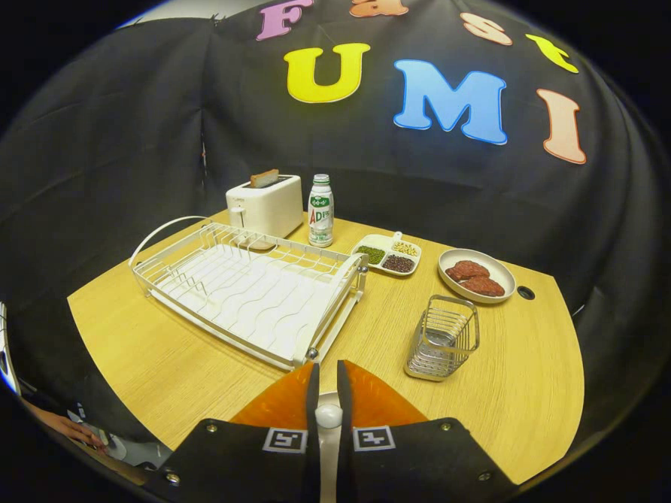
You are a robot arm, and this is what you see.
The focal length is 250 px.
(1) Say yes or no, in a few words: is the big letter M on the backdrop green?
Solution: No, it's blue.
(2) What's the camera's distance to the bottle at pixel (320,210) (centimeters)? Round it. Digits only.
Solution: 57
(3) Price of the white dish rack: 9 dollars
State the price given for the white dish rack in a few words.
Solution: 9 dollars
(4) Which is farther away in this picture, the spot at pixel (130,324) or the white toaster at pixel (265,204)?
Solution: white toaster at pixel (265,204)
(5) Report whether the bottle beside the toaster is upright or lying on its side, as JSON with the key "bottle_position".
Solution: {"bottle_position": "upright"}
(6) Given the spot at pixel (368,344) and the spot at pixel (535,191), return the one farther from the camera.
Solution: spot at pixel (535,191)
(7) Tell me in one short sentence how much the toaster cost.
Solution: The photo doesn't show what the toaster cost.
